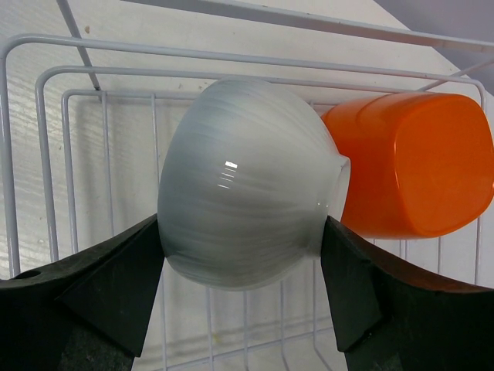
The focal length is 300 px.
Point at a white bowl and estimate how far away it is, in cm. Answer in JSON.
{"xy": [256, 174], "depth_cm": 12.1}
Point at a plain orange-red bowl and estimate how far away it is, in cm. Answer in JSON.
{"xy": [419, 150], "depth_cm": 17.4}
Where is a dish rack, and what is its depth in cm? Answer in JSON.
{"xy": [248, 343], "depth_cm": 25.8}
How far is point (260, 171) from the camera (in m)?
0.122
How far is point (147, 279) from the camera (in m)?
0.074
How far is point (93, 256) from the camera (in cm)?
9.3
